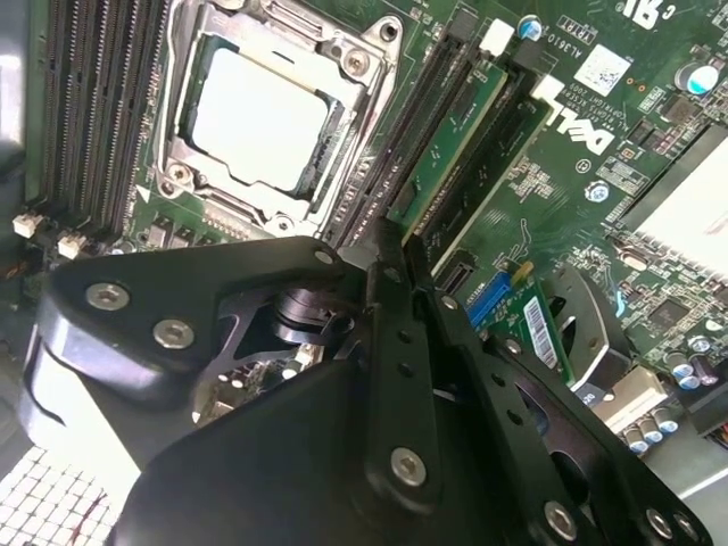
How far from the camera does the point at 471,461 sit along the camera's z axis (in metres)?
0.08

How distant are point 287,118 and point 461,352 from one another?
104 mm

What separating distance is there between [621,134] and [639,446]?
15.6 centimetres

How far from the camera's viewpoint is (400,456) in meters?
0.07

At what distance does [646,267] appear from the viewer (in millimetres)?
178

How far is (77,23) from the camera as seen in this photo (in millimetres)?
158

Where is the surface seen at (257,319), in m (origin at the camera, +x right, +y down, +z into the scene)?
(-0.026, 0.012, 0.111)

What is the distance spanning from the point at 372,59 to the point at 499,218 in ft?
0.25

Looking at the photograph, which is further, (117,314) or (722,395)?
(722,395)

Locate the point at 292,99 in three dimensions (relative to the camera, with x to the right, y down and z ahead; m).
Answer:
(-0.024, -0.059, 0.156)

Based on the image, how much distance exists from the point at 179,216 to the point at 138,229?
0.077 ft

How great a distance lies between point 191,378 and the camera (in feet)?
0.23

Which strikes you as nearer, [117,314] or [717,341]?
[117,314]

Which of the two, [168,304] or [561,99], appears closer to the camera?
[168,304]

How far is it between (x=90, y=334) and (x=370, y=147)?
121mm

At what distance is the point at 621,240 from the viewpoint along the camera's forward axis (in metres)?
0.17

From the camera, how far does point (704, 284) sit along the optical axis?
0.583 feet

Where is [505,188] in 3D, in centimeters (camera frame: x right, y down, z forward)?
(5.4, -3.1, 17.0)

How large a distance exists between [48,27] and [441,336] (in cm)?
17.5

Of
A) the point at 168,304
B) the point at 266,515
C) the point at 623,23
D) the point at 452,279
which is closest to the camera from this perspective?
the point at 266,515

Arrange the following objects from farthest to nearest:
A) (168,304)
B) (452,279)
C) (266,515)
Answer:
(452,279), (168,304), (266,515)

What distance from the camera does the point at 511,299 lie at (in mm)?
175

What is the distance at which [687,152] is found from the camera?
0.493ft
